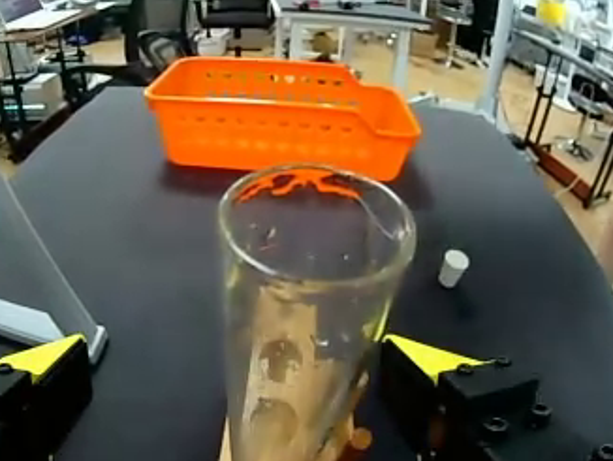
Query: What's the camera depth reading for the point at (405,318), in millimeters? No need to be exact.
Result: 298 mm
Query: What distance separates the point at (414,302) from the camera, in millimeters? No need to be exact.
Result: 312 mm
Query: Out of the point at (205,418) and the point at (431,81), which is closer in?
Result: the point at (205,418)
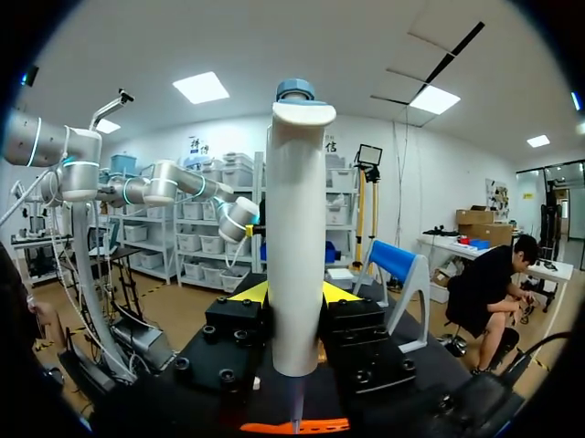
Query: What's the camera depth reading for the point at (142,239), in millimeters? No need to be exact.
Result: 2480 mm
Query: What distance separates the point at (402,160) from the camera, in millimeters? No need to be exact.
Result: 2649 mm
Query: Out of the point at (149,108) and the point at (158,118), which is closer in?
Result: the point at (149,108)
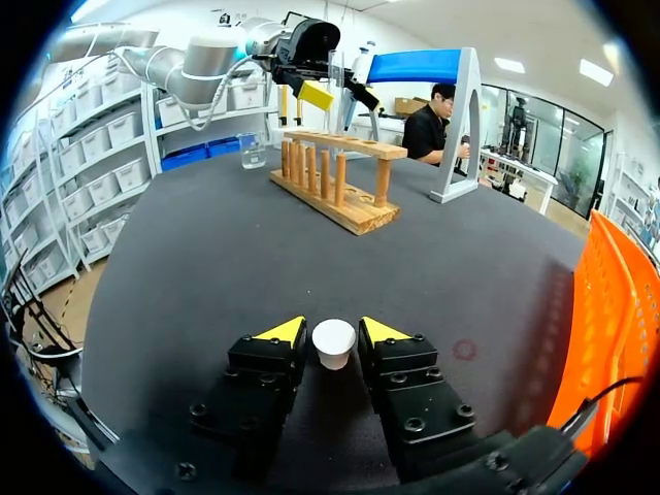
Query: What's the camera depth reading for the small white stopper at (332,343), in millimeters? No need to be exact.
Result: 96 mm
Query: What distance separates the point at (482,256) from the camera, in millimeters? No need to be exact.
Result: 191 mm
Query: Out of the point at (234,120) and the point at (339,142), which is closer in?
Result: the point at (339,142)
